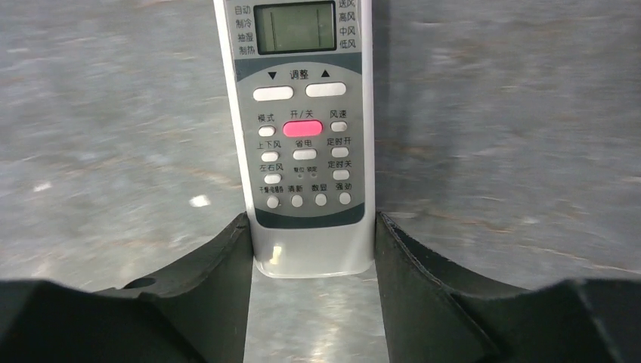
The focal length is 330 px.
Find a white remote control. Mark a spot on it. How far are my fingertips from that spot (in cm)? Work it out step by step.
Where the fingertips would meet: at (315, 220), depth ≈ 14.9 cm
White remote control: at (295, 41), depth ≈ 10.9 cm
Forward = object depth − fingertip depth = 10.9 − 14.9 = -4.0 cm
Right of the fingertips ≈ -0.7 cm
Down from the fingertips ≈ -6.4 cm
Total distance = √(forward² + right² + down²) = √((-4.0)² + (-0.7)² + (-6.4)²) = 7.6 cm
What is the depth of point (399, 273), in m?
0.099
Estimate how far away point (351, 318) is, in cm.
18.1
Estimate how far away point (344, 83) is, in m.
0.115
